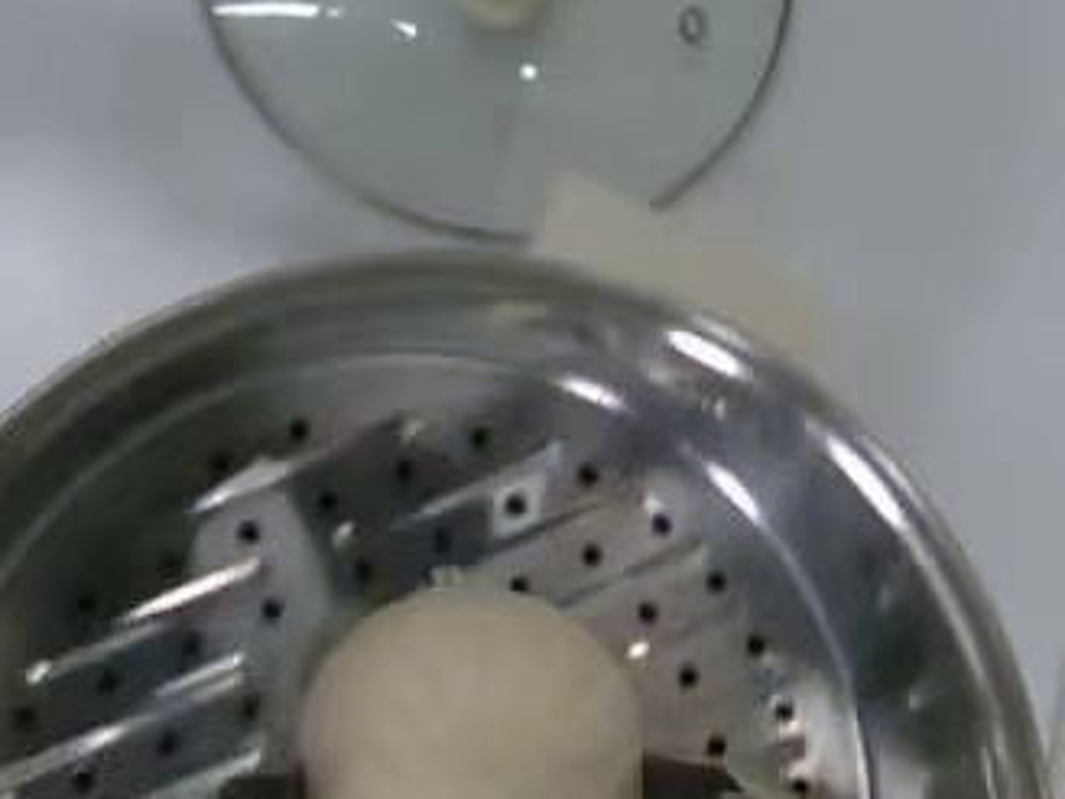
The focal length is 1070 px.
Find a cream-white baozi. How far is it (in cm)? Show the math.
Position in the image: (475, 722)
Edge pixels: (296, 734), (640, 724)
Size in the image = √((640 - 296)² + (734 - 724)²) = 344 px
Actual size ≈ 7.3 cm
Distance from the camera = focal length · actual size / size in the image = 1070 · 7.3 / 344 = 22.7 cm
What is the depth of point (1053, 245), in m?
0.53
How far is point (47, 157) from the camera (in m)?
0.46
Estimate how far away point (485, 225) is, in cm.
48.2
